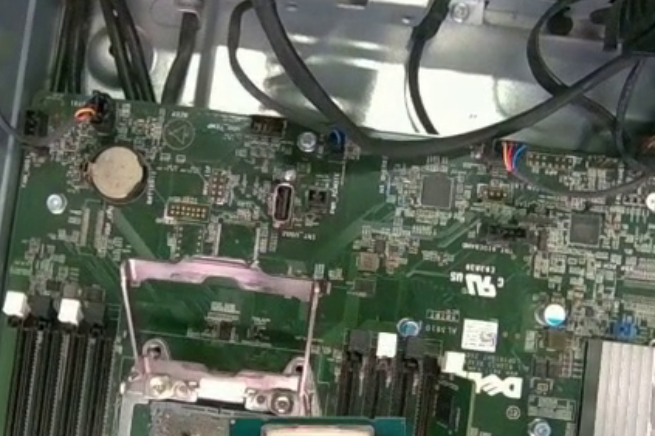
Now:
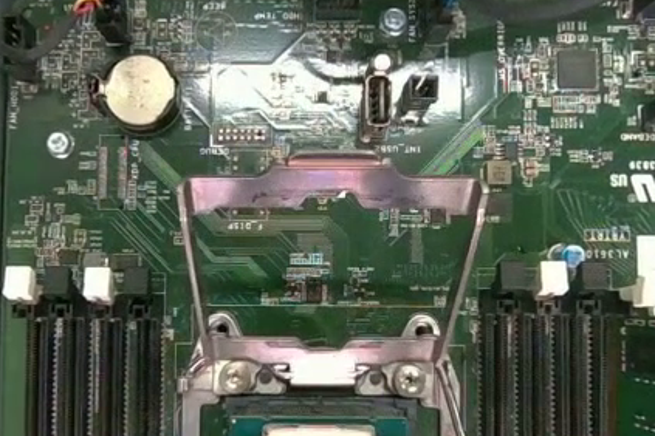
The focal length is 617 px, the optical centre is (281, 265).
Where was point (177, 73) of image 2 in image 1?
[146, 161]
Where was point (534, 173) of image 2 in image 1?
[395, 265]
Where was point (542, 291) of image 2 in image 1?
[378, 353]
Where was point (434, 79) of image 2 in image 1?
[325, 193]
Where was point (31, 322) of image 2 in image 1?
[20, 330]
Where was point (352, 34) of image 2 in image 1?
[276, 147]
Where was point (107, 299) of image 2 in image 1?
[75, 322]
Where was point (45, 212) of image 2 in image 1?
[40, 251]
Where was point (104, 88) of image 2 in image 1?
[91, 168]
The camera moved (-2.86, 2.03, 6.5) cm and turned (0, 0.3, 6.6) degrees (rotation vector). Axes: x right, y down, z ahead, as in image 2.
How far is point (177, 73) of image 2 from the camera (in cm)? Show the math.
Match in image 1: (146, 161)
Lens distortion: small
Without the rotation = (146, 161) rotated by (0, -0.3, -6.6) degrees = (132, 177)
Shift in y = 177 − 73 = 104 px
Pixels from centre = 177 − 265 = -88 px
Depth = (focal length × move down − pixels from centre × move ahead) ÷ shift = (617 × 2.03 − (-88) × 6.5) ÷ 104 = (1252.51 − (-572)) ÷ 104 = 1824.51 ÷ 104 = 17.5 cm
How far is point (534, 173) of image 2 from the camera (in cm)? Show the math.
Match in image 1: (395, 265)
Lens distortion: small
Without the rotation = (395, 265) rotated by (0, -0.3, -6.6) degrees = (391, 252)
Shift in x = 391 − 534 = -143 px
Pixels from centre = 391 − 281 = 110 px
Depth = (focal length × move right − pixels from centre × move ahead) ÷ shift = (617 × (-2.86) − 110 × 6.5) ÷ (-143) = (-1764.62 − 715) ÷ (-143) = -2479.62 ÷ (-143) = 17.3 cm
